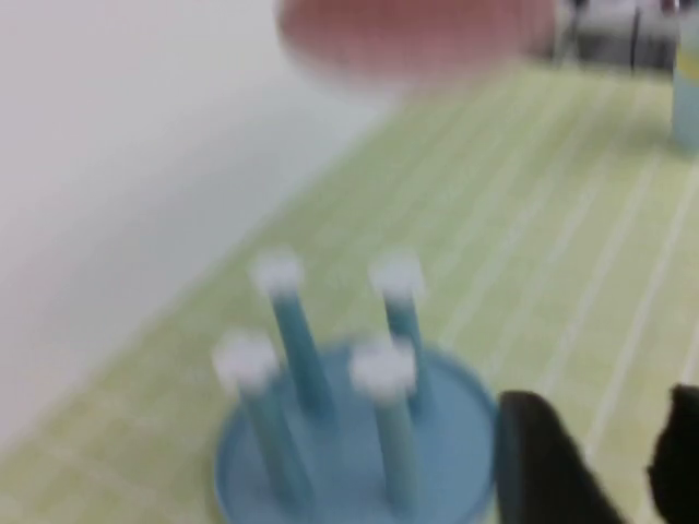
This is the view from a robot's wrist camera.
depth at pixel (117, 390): 511 mm
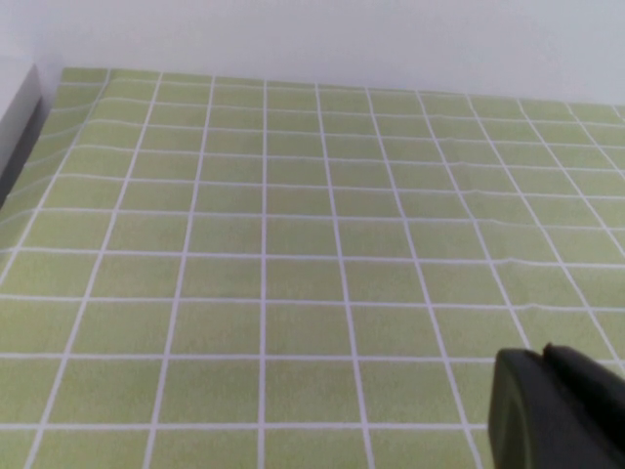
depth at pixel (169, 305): 320 mm
